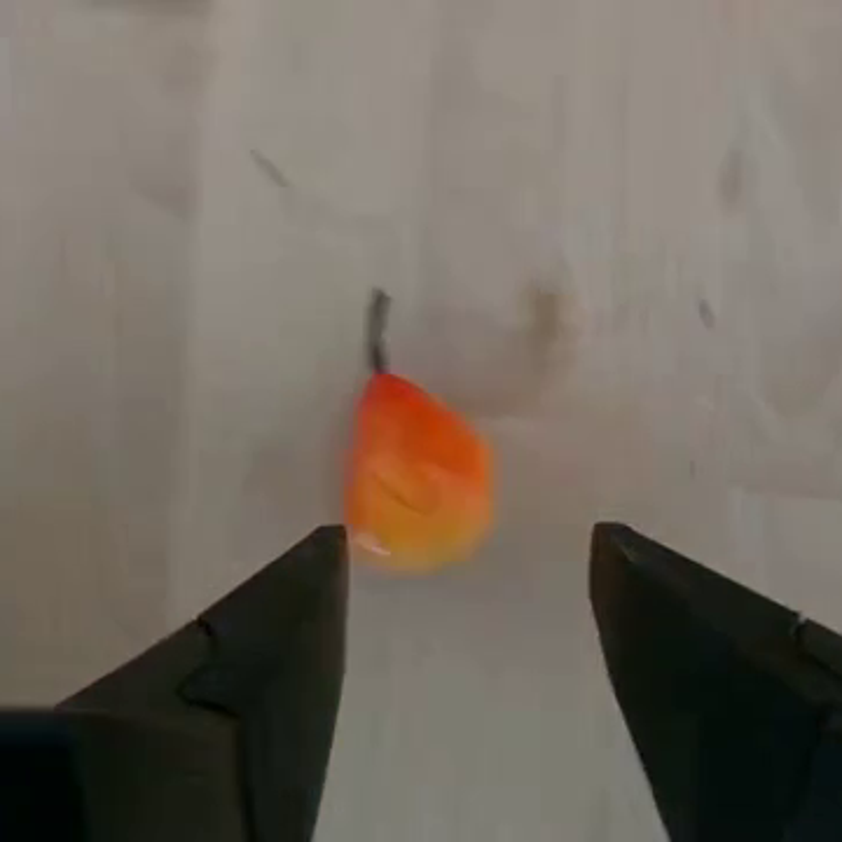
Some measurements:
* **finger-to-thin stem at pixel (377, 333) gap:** 2.5 inches
